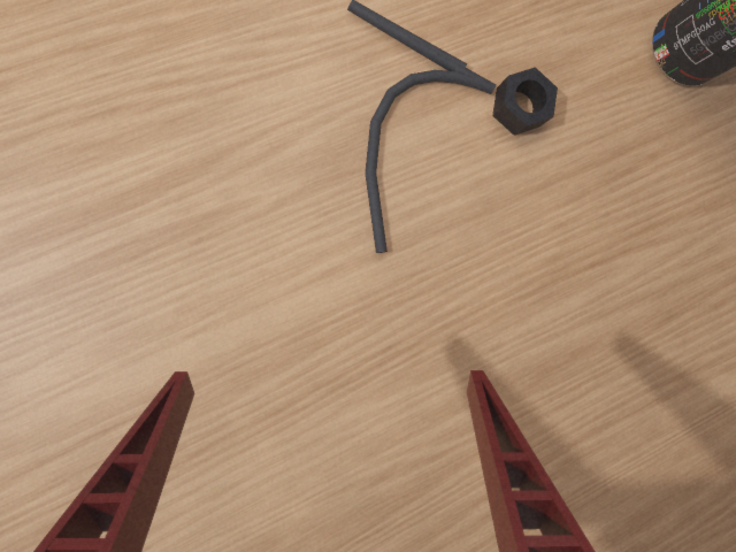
**Is the surface at (x=725, y=188) more in the foreground than the surface at (x=148, y=28)? Write 1 for yes and 0 for no.**
0

**The nut seen at (x=536, y=94) is how far from the camera? Round it.**
Depth: 29 cm.

**Quick one: depth of the surface at (x=523, y=121)? Round it.**
Approximately 28 cm.

**What depth would a depth sensor at the camera report for the surface at (x=605, y=544)? Round it.**
I'd say 29 cm.

**How far into the scene is the surface at (x=725, y=289), counting from the camera? Round it.**
Roughly 32 cm.

**Give me the range from the camera to the surface at (x=519, y=59). Round it.**
Maybe 30 cm.

**how far away is the surface at (x=179, y=481) from the camera in this shot
Round it.**
The camera is 26 cm from the surface at (x=179, y=481).

